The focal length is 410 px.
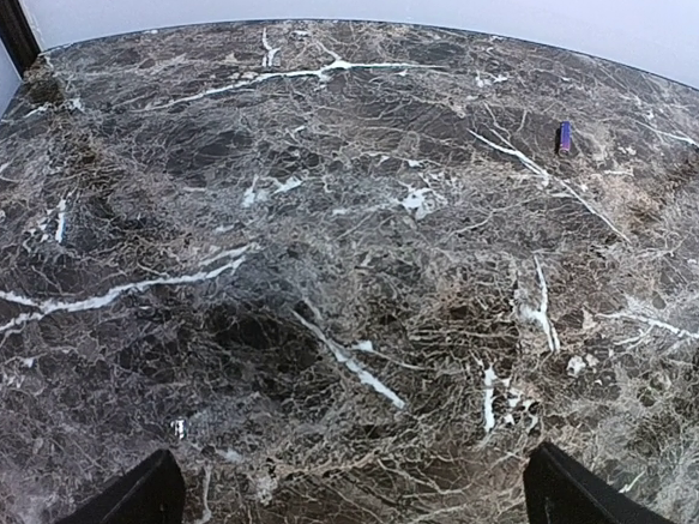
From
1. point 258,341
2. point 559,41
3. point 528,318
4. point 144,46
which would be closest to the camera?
point 258,341

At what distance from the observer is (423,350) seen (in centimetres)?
24.0

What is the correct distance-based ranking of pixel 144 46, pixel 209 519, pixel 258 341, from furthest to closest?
pixel 144 46 → pixel 258 341 → pixel 209 519

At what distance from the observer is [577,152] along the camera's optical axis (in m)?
0.335

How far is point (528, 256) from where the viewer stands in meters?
0.277

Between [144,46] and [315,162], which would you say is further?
[144,46]

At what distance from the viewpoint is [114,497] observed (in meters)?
0.066

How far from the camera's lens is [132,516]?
0.066 m

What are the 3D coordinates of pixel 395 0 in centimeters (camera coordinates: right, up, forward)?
(5.2, 29.6, 40.1)

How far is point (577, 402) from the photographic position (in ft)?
0.757

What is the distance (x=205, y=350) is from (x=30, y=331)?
0.131 m

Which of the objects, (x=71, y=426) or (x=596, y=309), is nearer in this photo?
(x=71, y=426)

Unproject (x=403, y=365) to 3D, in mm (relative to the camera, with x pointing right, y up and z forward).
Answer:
(32, -60, 235)

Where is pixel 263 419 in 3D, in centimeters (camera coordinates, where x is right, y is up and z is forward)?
(-4.8, -8.7, 21.3)

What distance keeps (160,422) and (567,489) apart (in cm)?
20.9

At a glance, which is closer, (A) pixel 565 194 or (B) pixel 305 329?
(B) pixel 305 329

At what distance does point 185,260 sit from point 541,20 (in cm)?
49.3

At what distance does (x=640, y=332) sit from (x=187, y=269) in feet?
1.080

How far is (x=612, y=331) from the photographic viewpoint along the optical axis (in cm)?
25.6

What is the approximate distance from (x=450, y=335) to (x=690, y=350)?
0.726ft

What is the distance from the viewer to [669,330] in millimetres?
261

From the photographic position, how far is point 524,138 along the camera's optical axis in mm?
332

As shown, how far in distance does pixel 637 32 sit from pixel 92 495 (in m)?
0.757
